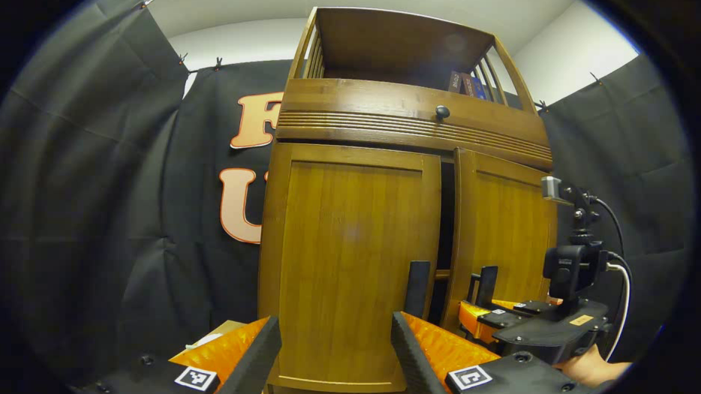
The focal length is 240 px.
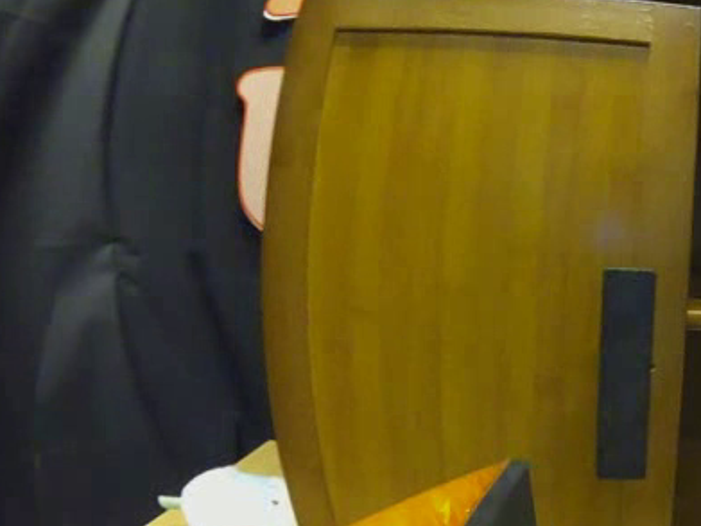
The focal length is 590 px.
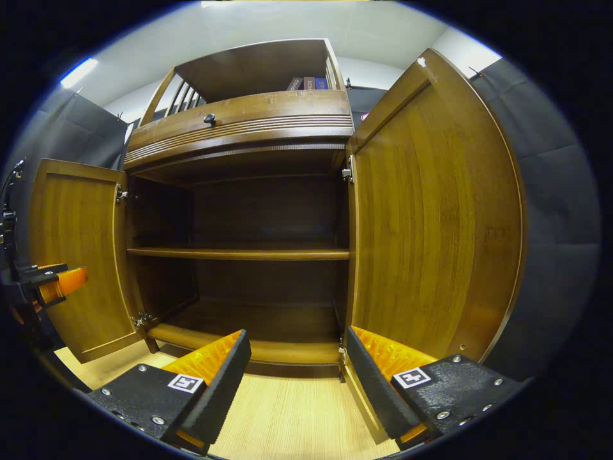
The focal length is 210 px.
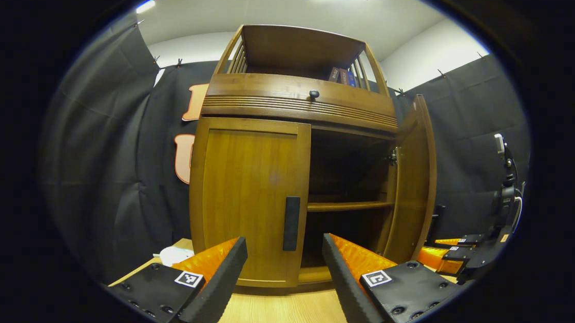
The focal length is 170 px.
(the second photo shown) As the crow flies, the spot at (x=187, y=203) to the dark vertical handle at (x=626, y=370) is 93.7 centimeters.
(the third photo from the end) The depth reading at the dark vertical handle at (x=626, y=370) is 28.5 centimeters.
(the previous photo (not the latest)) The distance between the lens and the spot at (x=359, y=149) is 28.1 centimeters.
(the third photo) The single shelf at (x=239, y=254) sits 34.7 centimeters from the camera.
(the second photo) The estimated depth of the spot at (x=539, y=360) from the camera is 33.7 centimeters.
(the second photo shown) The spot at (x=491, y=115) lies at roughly 32.8 centimeters from the camera.
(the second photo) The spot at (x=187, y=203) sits 107.5 centimeters from the camera.
